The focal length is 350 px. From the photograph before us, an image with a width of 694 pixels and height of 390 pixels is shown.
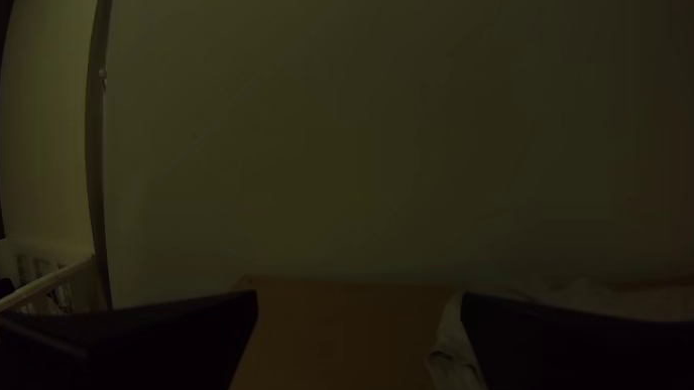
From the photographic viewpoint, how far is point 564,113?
1.689 feet

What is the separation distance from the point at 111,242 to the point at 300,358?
0.57 meters

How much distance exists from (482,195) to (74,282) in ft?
2.86

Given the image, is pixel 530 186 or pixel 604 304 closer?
pixel 604 304

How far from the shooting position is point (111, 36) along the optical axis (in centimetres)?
57.0

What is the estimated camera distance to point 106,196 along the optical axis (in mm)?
630

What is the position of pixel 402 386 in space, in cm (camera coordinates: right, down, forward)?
(5.1, 17.9, 28.9)

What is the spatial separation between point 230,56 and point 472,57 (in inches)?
16.16

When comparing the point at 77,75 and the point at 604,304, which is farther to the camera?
the point at 77,75

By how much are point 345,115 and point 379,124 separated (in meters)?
0.06

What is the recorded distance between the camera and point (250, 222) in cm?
60.1

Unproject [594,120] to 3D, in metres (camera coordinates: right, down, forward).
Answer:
(0.448, -0.143, 0.509)

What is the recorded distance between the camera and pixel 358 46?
21.00 inches

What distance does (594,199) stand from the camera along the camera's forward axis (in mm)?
530

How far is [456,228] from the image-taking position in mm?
569

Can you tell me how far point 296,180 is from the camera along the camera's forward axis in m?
0.58

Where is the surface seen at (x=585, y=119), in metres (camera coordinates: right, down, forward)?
(0.426, -0.142, 0.511)

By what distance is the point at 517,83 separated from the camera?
517mm

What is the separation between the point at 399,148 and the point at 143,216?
51.7 cm

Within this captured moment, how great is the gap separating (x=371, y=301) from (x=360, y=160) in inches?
8.87
